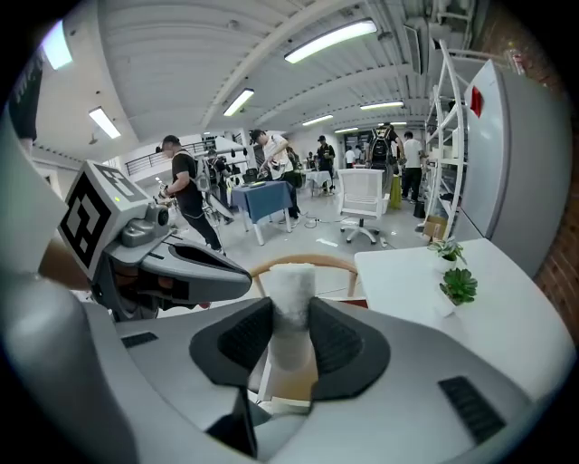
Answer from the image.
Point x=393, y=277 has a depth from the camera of 0.26 metres.
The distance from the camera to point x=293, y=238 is 1.98 metres.
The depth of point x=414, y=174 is 2.40 metres.
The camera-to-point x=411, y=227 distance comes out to 1.71 metres.
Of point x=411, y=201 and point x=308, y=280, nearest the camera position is point x=308, y=280.
